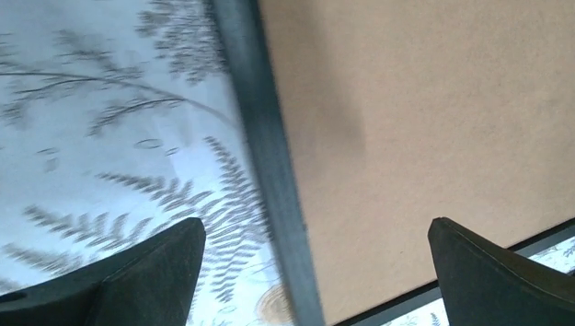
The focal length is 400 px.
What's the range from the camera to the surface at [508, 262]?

9.1 centimeters

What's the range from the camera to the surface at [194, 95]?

15.5 centimeters

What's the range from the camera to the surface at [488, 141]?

20.5 centimeters

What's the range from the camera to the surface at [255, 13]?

14.1 centimeters

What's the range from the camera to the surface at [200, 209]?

18.2 centimeters

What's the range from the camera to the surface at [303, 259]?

20.7 centimeters

